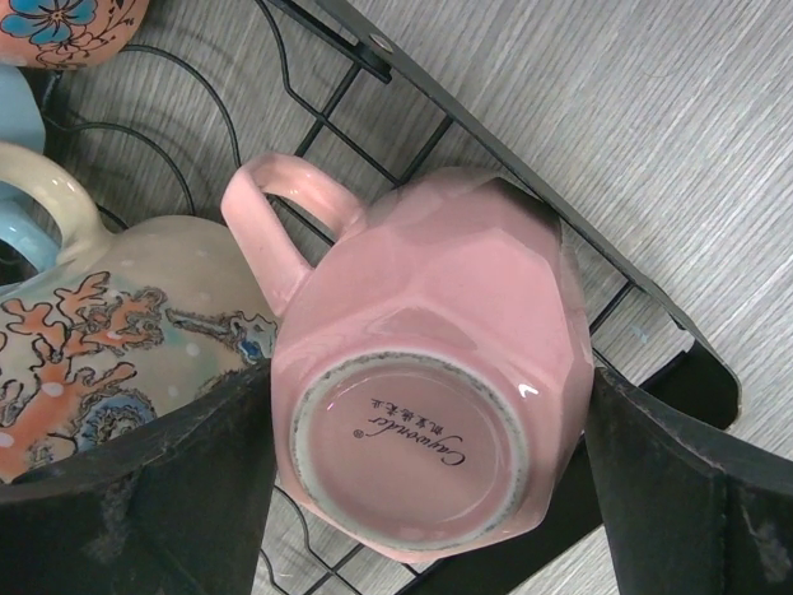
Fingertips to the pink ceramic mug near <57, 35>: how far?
15.4 cm.
